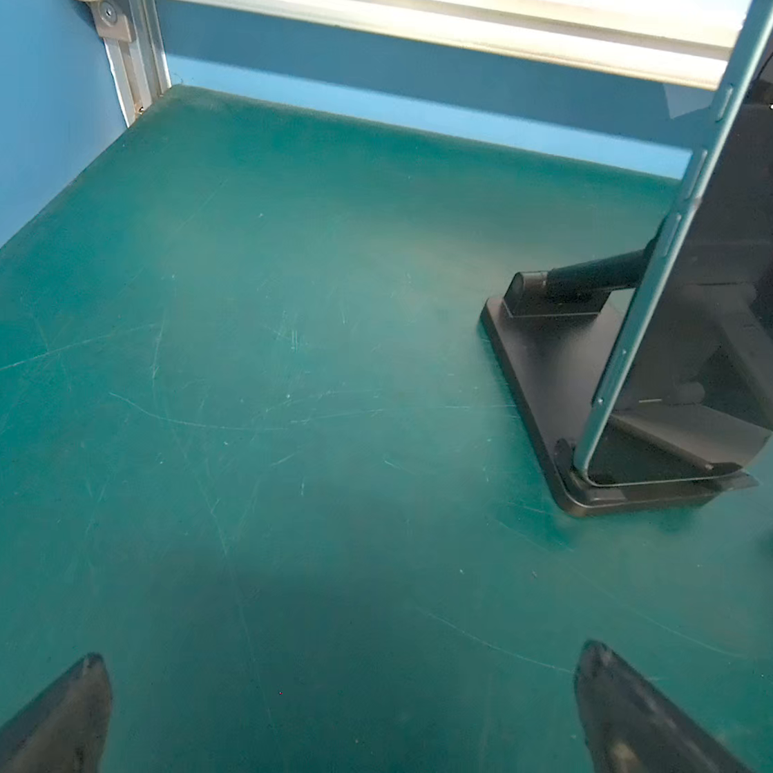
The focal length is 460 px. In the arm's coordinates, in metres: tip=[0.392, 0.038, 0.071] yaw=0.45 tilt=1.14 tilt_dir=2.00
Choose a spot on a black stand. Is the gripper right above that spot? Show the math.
Black stand: at (546, 367)
Spot straight below the gripper: (324, 714)
Offset right in the image ≈ 0.101 m
Offset up in the image ≈ 0.126 m
Image right, in the arm's axes = (cos(yaw), sin(yaw)) = (cos(0.45), sin(0.45)) = (0.900, 0.435)
Image up, in the arm's axes = (-sin(yaw), cos(yaw)) = (-0.435, 0.900)
Move = offset right · image right + offset up · image up = 0.101 · (0.900, 0.435) + 0.126 · (-0.435, 0.900) = (0.036, 0.157) m
New position = tip + move = (0.392, 0.038) + (0.036, 0.157) = (0.428, 0.195) m
Length of the move = √(0.036² + 0.157²) = 0.161 m
Lined up (within 0.02 m)? 0.161 ≥ 0.02, so no
